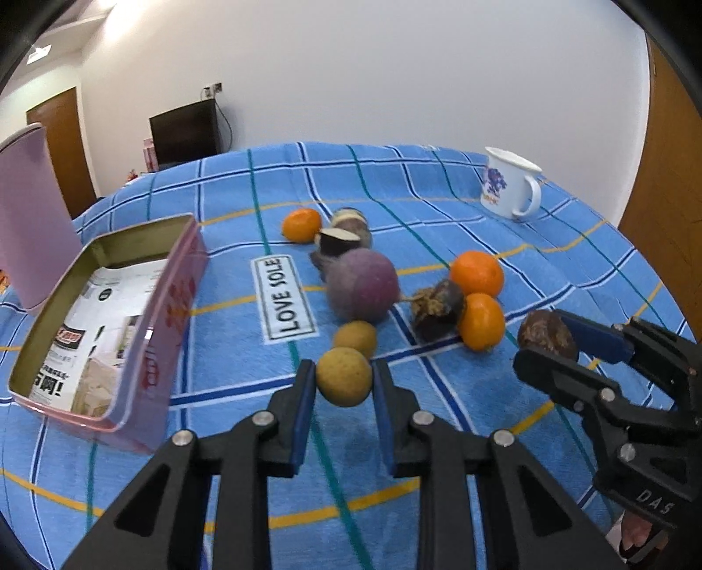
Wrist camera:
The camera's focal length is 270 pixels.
[request] What is the distance between the camera and the point at (123,367) (cm)? Round it.
[reply] 10 cm
[request] Say the depth of the point at (417,321). Answer in cm. Round it.
[reply] 17 cm
[request] Range to the point at (141,349) (cm)? Round it.
[reply] 12 cm
[request] The point at (210,96) is how far from the camera (cm)? Round it.
[reply] 121 cm
